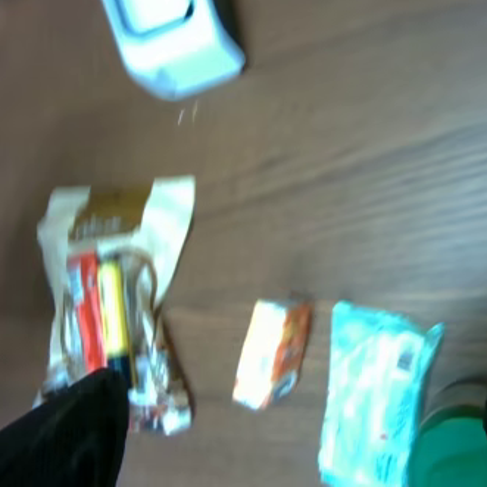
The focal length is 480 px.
What's the range from the camera to the snack bag at (x=277, y=334)?
=> 0.334 m
How far must I translate sideways so my jaws align with the snack bag at (x=277, y=334)?
=> left by 0.025 m
